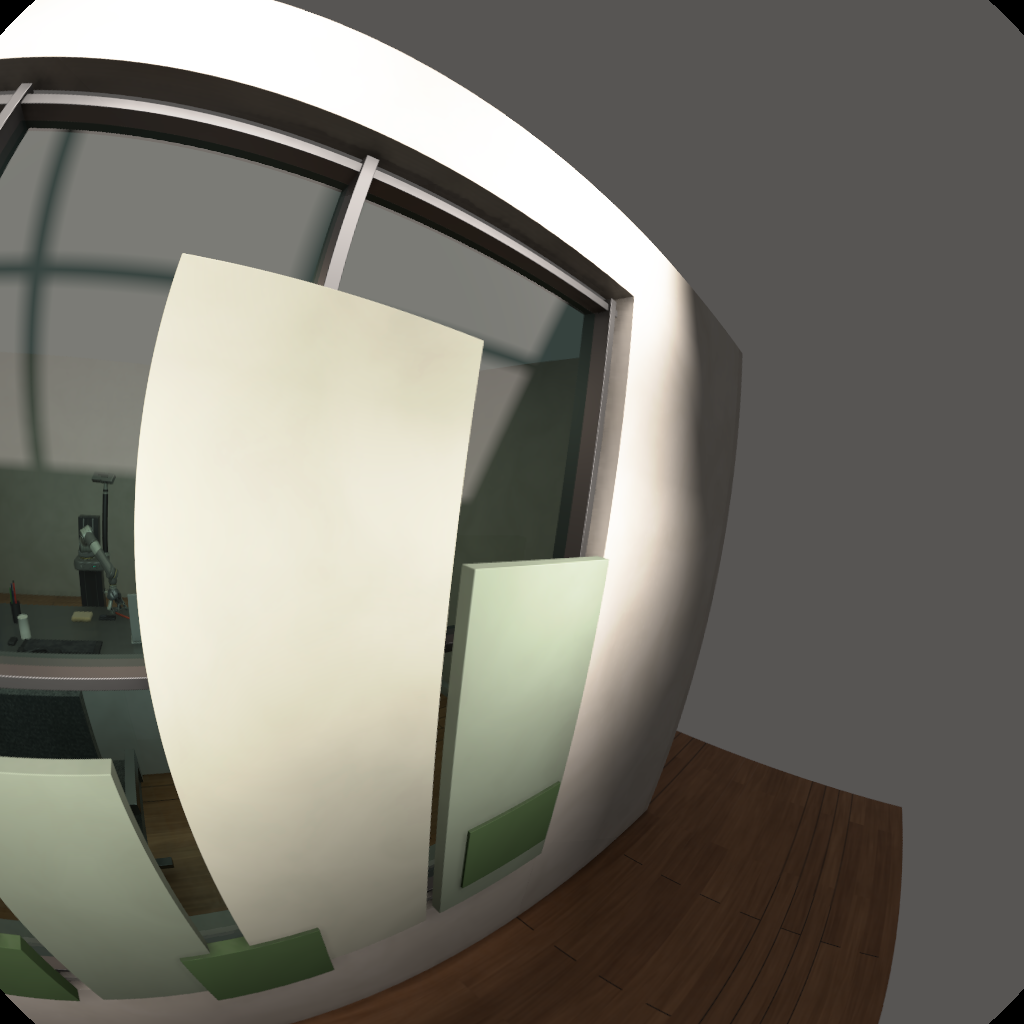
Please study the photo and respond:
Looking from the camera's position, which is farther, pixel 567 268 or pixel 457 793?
pixel 567 268

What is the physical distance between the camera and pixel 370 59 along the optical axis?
446 millimetres

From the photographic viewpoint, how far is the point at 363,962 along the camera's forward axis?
740 millimetres

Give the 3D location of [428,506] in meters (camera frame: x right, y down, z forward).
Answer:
(-0.133, -0.009, 0.661)

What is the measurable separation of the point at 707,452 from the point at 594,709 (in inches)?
45.35

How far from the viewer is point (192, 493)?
1.341ft

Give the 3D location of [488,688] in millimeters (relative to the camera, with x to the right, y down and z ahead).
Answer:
(-49, 366, 822)

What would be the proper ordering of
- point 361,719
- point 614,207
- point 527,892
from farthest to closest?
point 527,892
point 614,207
point 361,719

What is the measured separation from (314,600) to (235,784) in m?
0.34

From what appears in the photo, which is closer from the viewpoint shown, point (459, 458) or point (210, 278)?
point (210, 278)

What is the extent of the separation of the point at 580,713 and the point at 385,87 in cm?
173.9

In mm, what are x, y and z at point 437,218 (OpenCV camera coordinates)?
(-159, -626, 740)

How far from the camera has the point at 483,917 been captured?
1137mm

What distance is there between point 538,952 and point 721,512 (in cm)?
228.8

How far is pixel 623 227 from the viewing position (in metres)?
1.06

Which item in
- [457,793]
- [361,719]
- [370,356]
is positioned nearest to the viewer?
[370,356]

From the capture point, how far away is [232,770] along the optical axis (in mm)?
458

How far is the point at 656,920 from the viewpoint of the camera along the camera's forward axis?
1.28 m

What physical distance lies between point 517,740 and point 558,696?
0.523 feet

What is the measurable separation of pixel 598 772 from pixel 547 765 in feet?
2.02

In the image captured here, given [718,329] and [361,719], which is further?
[718,329]

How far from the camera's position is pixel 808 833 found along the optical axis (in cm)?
171.2

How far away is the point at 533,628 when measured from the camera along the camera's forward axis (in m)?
0.89
